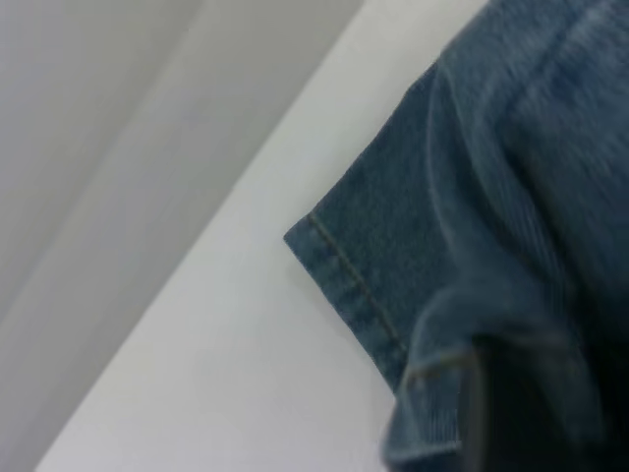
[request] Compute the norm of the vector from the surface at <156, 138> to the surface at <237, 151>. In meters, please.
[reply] The distance is about 0.044 m.
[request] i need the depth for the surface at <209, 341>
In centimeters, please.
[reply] Roughly 29.7 cm from the viewpoint.
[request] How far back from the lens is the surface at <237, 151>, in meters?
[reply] Around 0.317 m.
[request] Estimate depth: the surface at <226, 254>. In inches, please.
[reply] Roughly 12.0 in from the viewpoint.
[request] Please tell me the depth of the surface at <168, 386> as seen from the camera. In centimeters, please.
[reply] The depth is 30.2 cm.
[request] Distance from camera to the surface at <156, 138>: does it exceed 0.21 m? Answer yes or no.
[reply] Yes.
